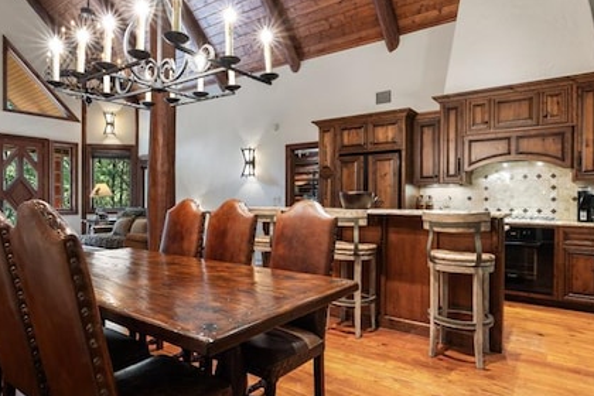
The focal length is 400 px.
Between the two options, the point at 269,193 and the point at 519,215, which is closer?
the point at 519,215

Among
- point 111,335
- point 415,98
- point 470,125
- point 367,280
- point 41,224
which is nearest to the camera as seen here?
point 41,224

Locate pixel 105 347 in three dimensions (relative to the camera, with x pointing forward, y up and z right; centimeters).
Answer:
(105, -40, -51)

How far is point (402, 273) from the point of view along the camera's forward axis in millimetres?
3333

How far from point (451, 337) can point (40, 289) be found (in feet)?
9.32

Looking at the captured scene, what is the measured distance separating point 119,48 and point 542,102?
7396mm

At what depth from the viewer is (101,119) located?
8.88 m

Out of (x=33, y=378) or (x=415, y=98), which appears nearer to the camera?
(x=33, y=378)

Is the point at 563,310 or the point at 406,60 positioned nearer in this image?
the point at 563,310

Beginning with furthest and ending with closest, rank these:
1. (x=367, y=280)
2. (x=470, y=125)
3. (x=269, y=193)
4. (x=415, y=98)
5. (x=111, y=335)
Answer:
(x=269, y=193) → (x=415, y=98) → (x=470, y=125) → (x=367, y=280) → (x=111, y=335)

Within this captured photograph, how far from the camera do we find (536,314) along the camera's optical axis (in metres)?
3.92

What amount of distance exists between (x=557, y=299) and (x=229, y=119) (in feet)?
19.2

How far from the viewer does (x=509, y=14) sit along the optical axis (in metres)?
4.62

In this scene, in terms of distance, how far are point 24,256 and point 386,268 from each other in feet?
9.17

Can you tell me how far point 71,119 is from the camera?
836cm

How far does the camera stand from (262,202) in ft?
23.6

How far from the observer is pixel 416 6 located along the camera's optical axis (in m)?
5.41

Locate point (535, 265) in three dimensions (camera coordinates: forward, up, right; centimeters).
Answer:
(423, -69, 245)

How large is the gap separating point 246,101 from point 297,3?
6.65ft

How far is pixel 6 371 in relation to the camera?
5.20ft

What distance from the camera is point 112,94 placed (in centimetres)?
351

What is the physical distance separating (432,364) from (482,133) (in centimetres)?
297

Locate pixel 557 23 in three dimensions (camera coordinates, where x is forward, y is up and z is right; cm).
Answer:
(436, 184, 274)
